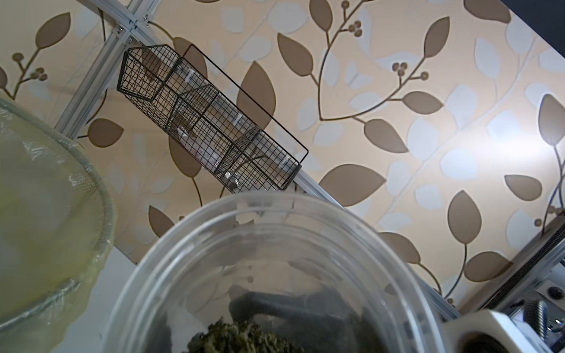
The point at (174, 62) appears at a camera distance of 55.6 centimetres.
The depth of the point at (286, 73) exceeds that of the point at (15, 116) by 34.0 centimetres.
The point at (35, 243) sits 23.9 centimetres from the camera.
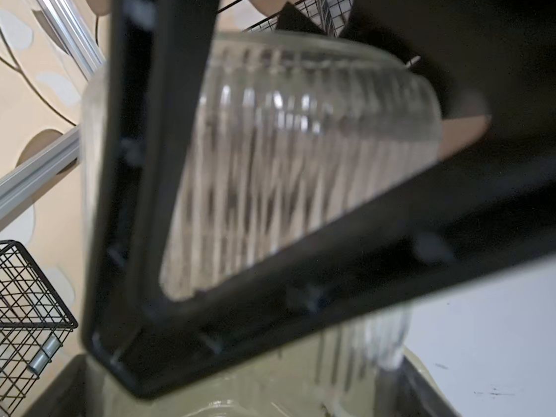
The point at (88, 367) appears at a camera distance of 7.2 centimetres.
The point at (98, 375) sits 7.1 centimetres from the camera.
